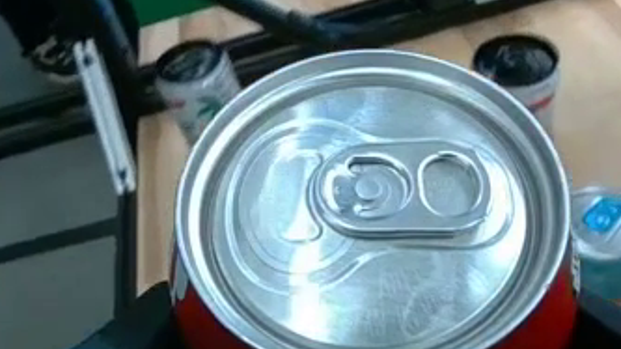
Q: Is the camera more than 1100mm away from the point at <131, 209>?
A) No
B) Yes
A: A)
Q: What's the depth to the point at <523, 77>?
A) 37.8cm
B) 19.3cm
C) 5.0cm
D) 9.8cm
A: A)
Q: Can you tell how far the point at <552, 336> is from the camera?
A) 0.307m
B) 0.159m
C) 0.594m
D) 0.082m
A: D)
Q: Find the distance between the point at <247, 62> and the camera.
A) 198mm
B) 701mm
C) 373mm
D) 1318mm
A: B)
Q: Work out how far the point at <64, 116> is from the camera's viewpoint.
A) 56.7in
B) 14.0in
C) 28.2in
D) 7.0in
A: C)
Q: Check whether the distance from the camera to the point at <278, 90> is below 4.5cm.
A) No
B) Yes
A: A)
